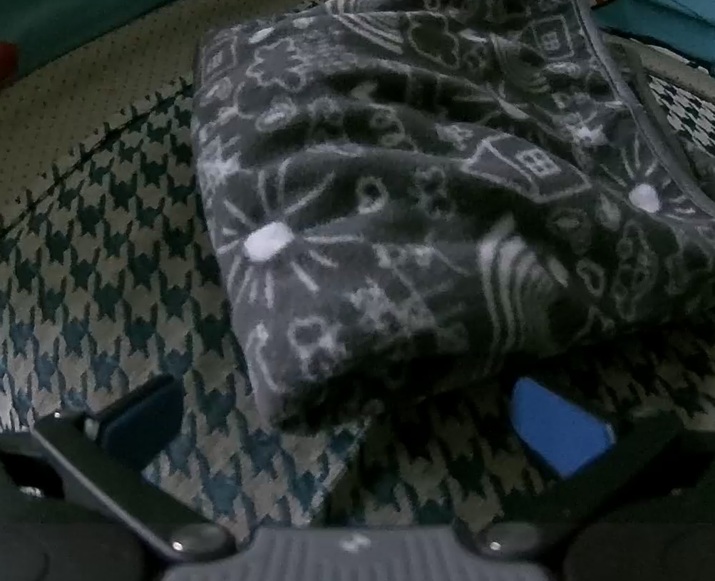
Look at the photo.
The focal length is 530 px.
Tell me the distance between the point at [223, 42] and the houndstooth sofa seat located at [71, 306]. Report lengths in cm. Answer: 14.4 cm
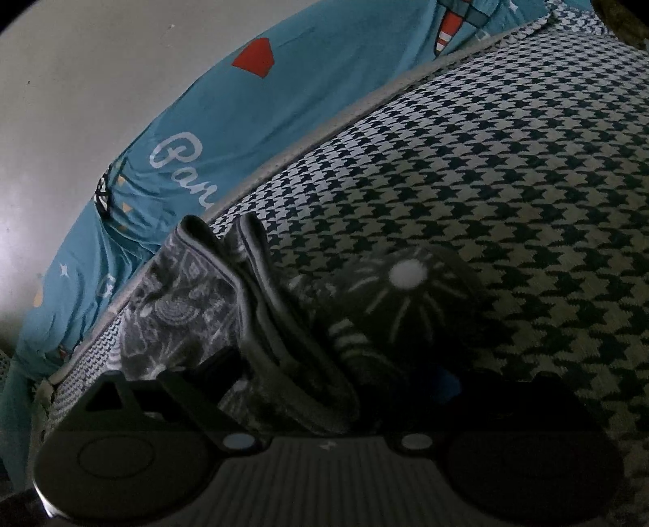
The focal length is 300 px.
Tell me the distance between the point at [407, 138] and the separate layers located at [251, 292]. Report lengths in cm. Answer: 23.3 cm
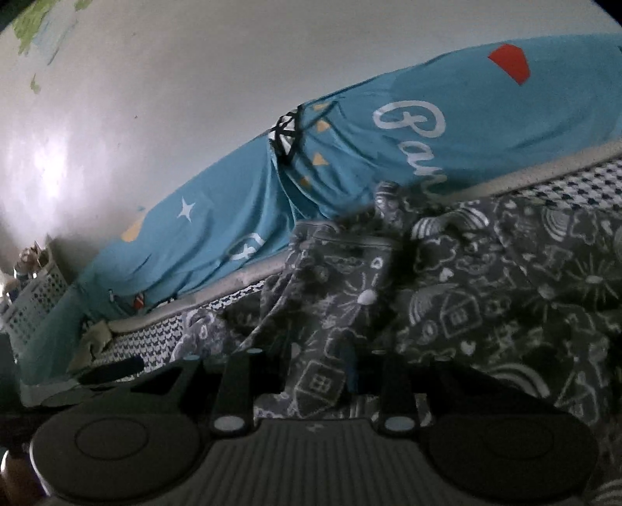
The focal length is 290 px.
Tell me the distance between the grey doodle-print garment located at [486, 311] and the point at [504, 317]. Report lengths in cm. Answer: 1.5 cm
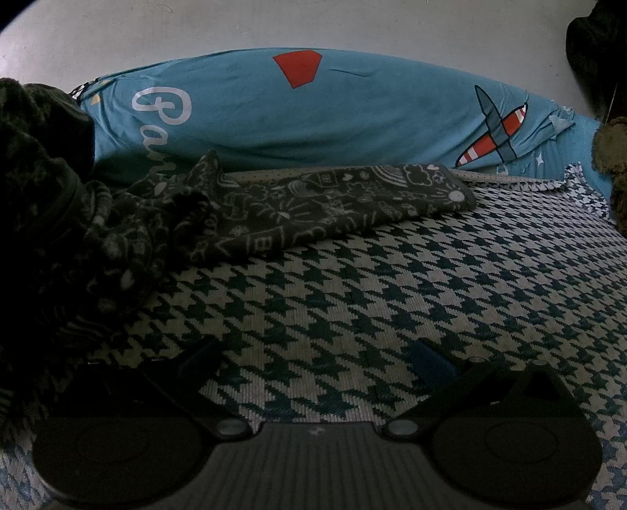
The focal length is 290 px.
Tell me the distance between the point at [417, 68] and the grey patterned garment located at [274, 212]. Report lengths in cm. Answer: 30.1 cm
